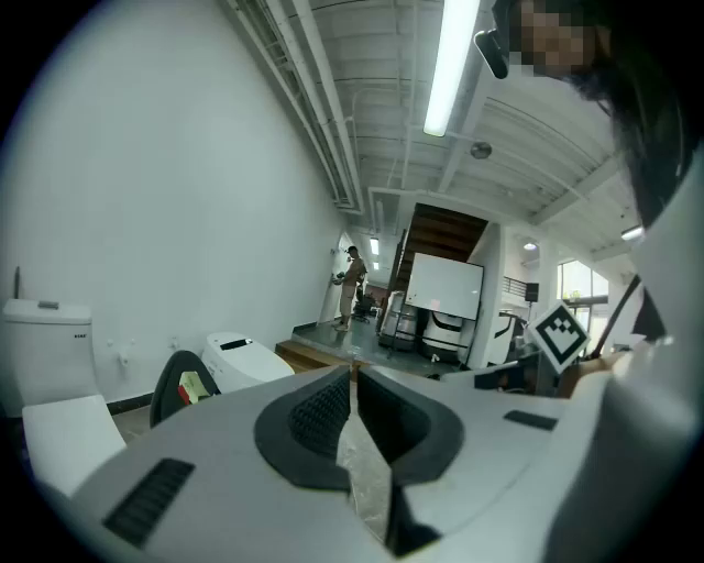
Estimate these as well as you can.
(1) Which is at less depth: pixel (392,235) or pixel (298,236)?
Solution: pixel (298,236)
(2) Find the depth of pixel (474,195). I need it in m. Digits only.
Solution: 2.00
(3) Report the depth difference of pixel (469,258) with respect to pixel (297,229). I need it in m. Digits only.
Solution: 0.95
(4) Pixel (252,201) vs pixel (486,250): is the first one farther from the camera? (yes/no)
Solution: No
(5) Roughly how far is pixel (469,258) from pixel (392,235) in the actual scene (m)? Digits only.
Solution: 1.90
